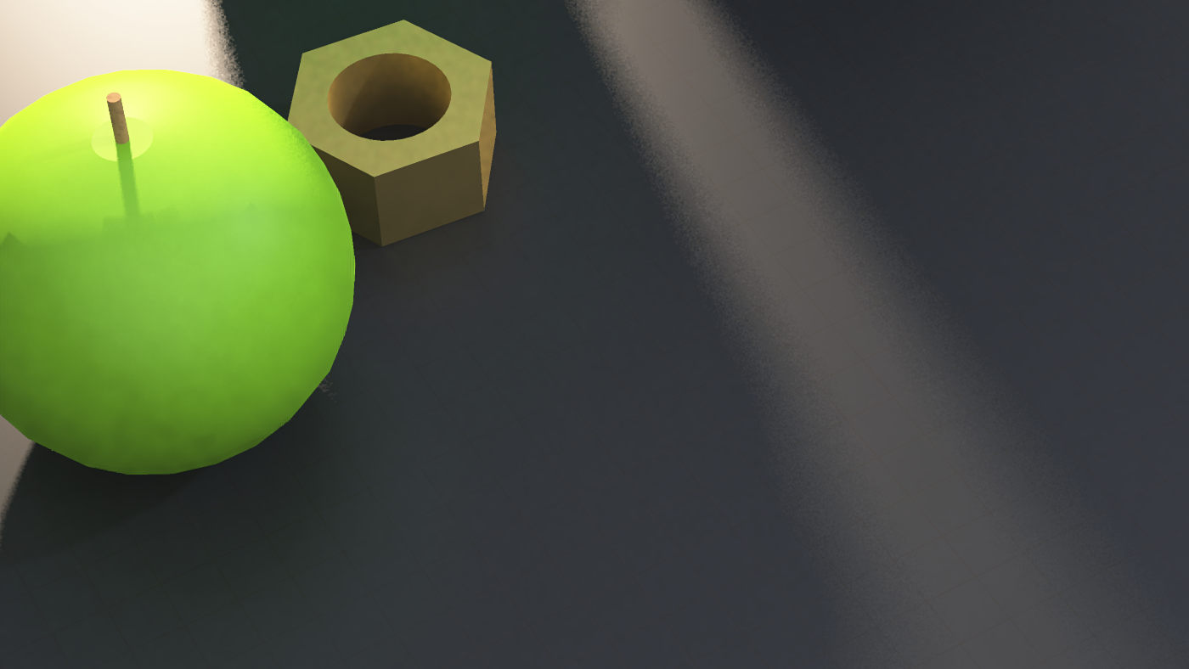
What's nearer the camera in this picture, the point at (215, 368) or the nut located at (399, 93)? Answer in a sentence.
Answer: The point at (215, 368) is the nearer one.
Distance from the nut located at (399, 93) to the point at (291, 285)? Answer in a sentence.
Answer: They're about 3.9 inches apart.
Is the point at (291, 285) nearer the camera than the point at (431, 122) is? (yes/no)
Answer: Yes
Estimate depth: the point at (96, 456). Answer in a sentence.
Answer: Its depth is about 20.3 inches.
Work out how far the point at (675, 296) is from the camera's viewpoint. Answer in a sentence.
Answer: The depth is 22.4 inches.
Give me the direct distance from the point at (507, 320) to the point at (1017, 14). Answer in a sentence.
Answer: It comes to 5.4 inches.
